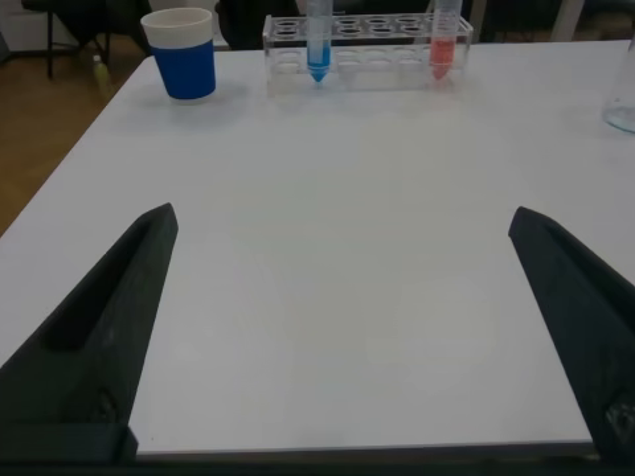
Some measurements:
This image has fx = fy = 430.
The surface at (220, 410) — depth? Reply in plain English.
The camera depth at the surface at (220, 410) is 0.232 meters.
Is the separation between the surface at (631, 196) and the camera under 0.6 meters? (yes/no)
yes
How far is the surface at (197, 232) from where the picture was taken? Reply in plain English.
The picture puts the surface at (197, 232) at a depth of 0.340 meters.
In terms of depth, which comes first from the camera: the surface at (475, 81) or the surface at (93, 76)? Reply in plain English.
Of the surface at (475, 81) and the surface at (93, 76), the lower depth value goes to the surface at (475, 81).
For this image, is the surface at (17, 60) less than 1 meter away from the camera? (yes/no)
no
What's the z-distance of the surface at (390, 258) from the camera? Reply in plain English.
The surface at (390, 258) appears at a camera distance of 0.314 meters.
